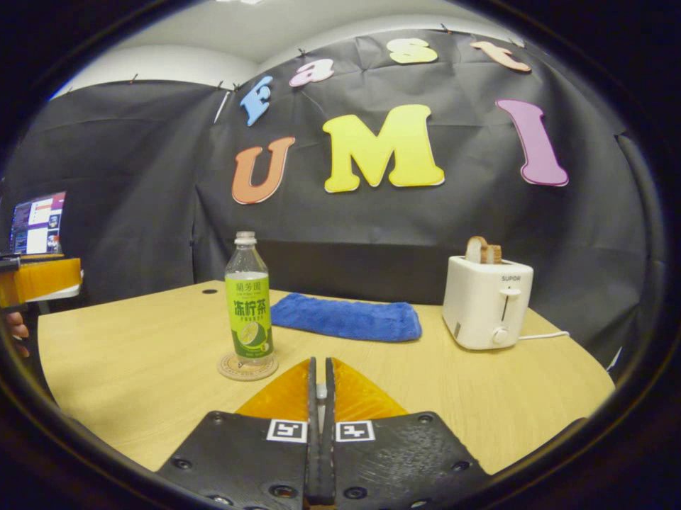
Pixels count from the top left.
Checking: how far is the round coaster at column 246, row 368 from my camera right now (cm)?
Around 26.0 centimetres.
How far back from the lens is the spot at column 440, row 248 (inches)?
About 21.3 inches from the camera.
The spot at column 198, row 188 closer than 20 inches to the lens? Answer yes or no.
no
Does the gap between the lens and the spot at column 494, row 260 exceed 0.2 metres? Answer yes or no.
yes
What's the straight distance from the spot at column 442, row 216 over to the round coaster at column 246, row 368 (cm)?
Just about 56.3 centimetres.
